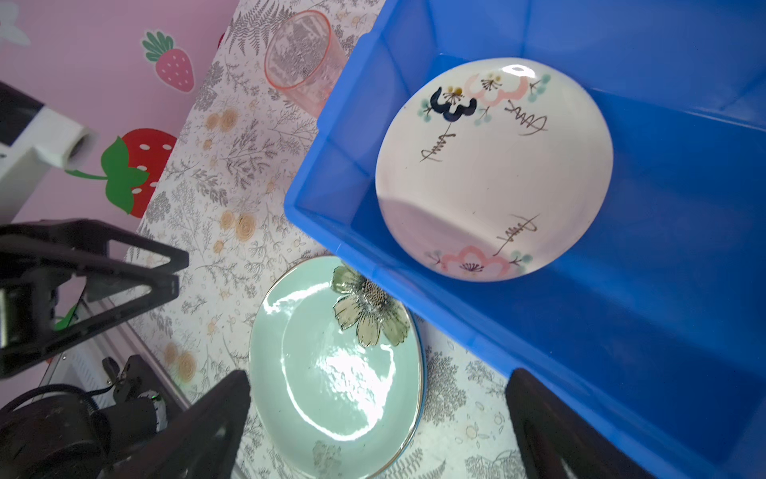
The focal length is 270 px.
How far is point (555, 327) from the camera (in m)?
0.222
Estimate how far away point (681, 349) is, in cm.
19.2
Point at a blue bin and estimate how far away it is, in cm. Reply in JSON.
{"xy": [634, 325], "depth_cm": 20.4}
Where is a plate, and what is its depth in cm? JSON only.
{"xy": [493, 172], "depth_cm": 25.4}
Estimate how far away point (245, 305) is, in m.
0.359
